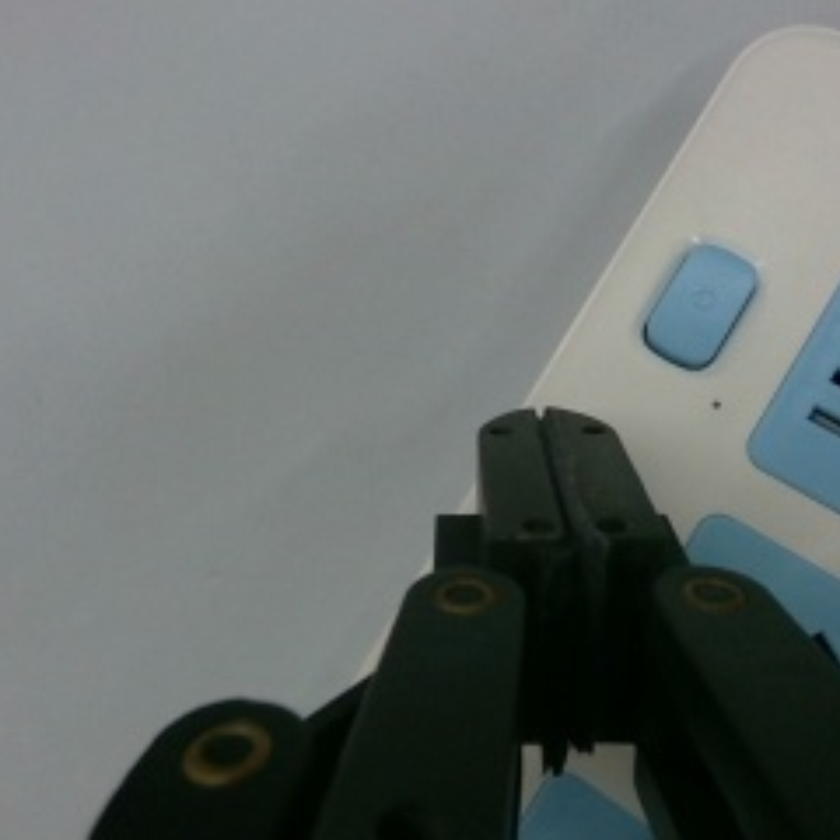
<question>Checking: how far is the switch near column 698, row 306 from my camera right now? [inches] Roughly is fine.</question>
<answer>Roughly 4 inches.</answer>
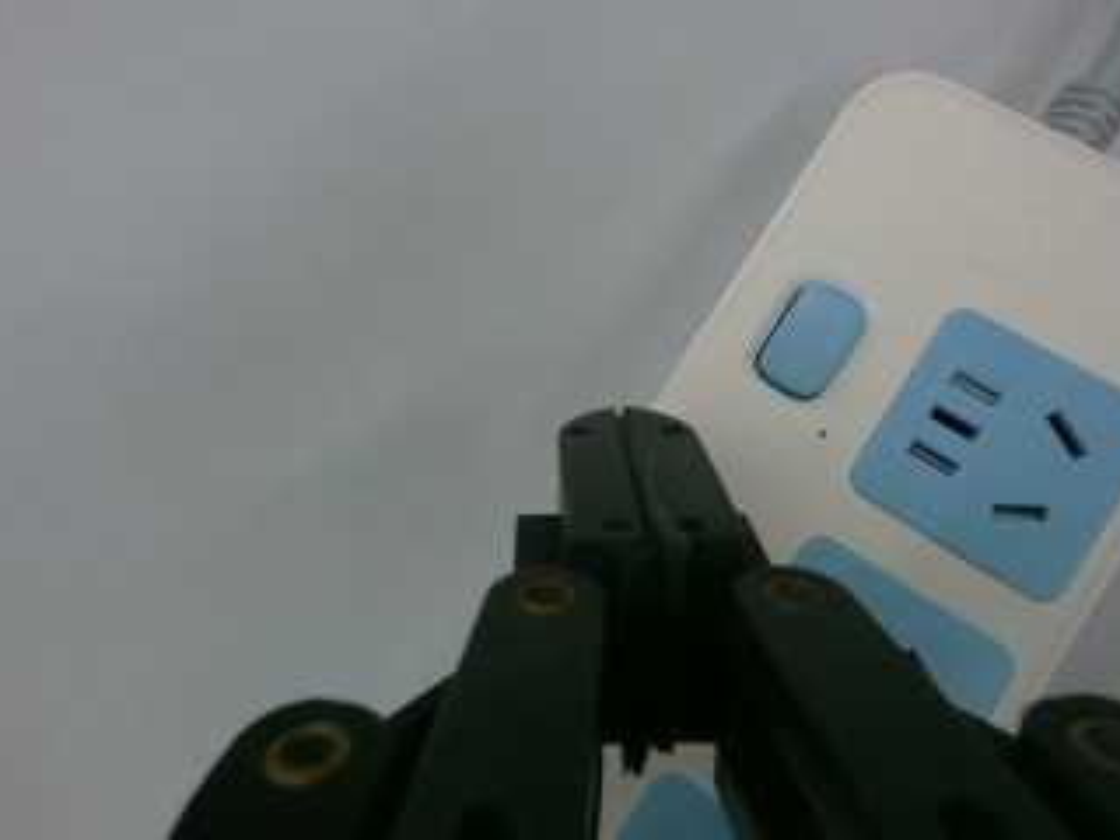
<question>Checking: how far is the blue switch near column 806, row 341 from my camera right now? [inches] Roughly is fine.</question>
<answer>Roughly 5 inches.</answer>
